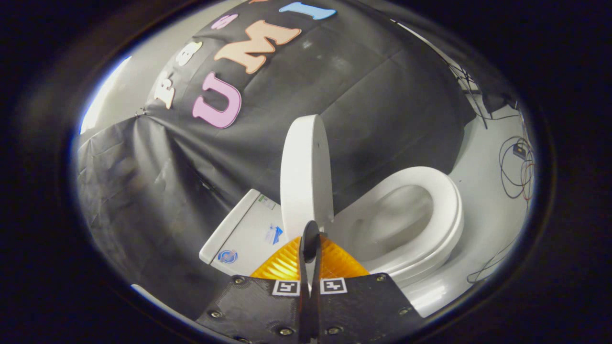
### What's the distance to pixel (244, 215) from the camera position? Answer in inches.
about 18.0 in

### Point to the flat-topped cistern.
(248, 234)

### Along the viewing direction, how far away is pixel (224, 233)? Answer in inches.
about 14.5 in

